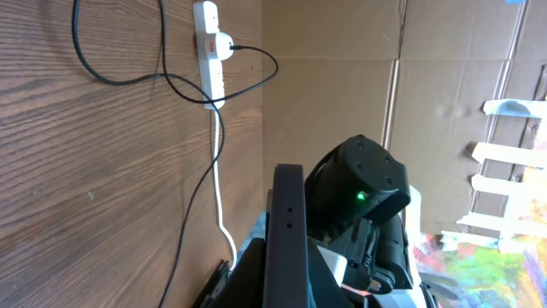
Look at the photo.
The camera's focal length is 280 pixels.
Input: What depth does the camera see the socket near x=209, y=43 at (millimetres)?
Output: 524mm
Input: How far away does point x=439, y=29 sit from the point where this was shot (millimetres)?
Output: 808mm
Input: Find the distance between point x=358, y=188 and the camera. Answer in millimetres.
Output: 215mm
